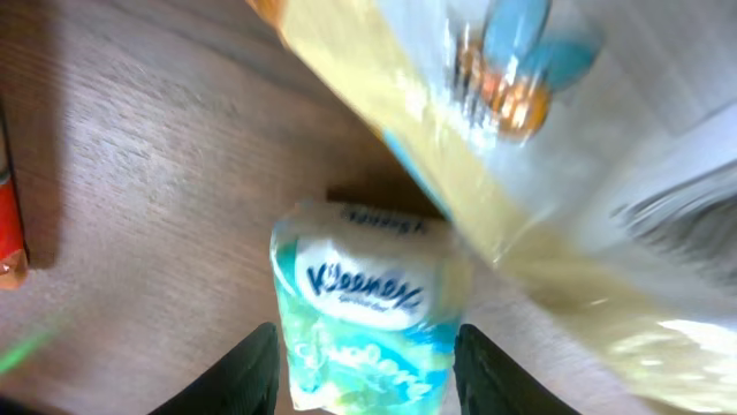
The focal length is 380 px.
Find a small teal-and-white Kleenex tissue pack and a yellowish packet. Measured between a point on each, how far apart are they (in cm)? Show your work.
Small teal-and-white Kleenex tissue pack: at (369, 311), depth ≈ 9.1 cm
Yellowish packet: at (462, 150), depth ≈ 9.5 cm
Gap across the image ≈ 4.6 cm
Depth gap = 9.5 − 9.1 = 0.4 cm
Straight-line distance = √(gap across the image² + depth gap²) = √(4.6² + 0.4²) = 4.6 cm
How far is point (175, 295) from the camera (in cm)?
16.5
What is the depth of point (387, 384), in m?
0.100
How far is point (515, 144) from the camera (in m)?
0.091
